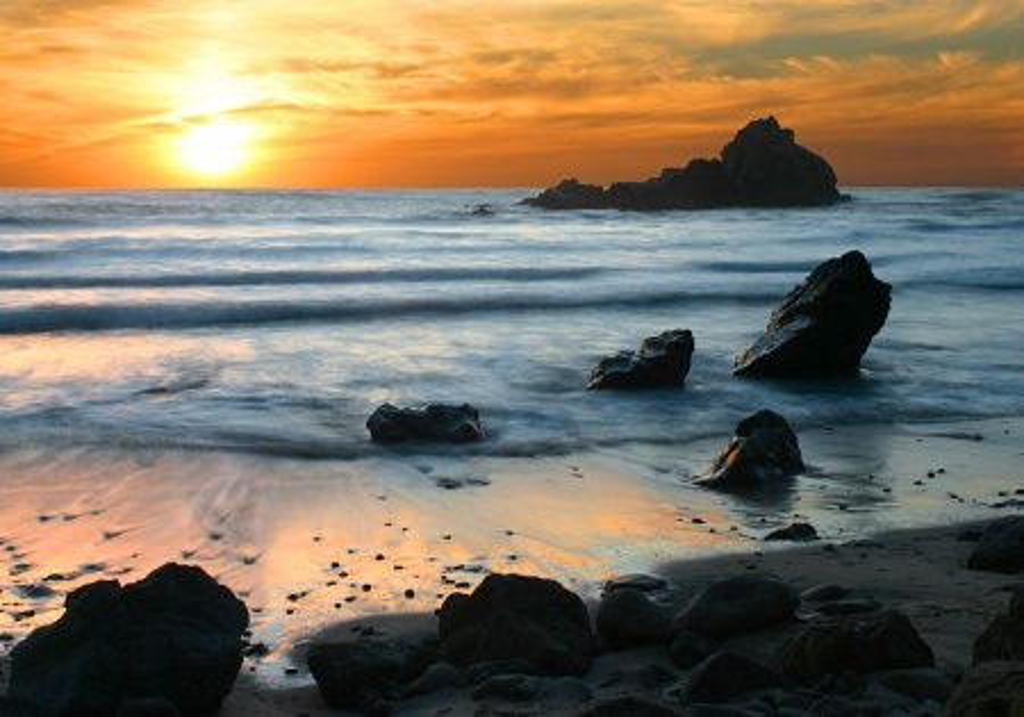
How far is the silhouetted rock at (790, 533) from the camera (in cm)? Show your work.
Edges: (764, 536), (818, 536)
Real span ≈ 30.8 cm
Span in pixels = 818 - 764 = 54 px
Focal length ≈ 1160 px
Distance = focal length · real span / span in pixels = 1160 · 30.8 / 54 = 661.6 cm
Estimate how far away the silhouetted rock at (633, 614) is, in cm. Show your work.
Edges: (594, 619), (673, 619)
Real span ≈ 32.8 cm
Span in pixels = 673 - 594 = 79 px
Distance = focal length · real span / span in pixels = 1160 · 32.8 / 79 = 481.6 cm
